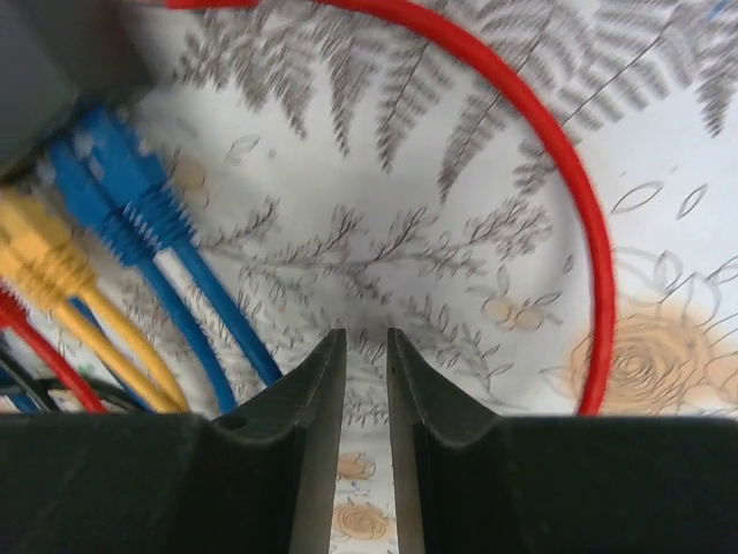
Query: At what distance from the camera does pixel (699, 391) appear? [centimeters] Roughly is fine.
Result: 14
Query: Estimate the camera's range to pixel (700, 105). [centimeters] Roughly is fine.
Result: 11
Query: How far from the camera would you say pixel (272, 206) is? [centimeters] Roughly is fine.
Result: 14
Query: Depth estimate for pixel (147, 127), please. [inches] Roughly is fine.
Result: 5
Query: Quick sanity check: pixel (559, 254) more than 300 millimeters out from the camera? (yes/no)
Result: no
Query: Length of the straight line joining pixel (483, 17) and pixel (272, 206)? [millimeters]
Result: 77
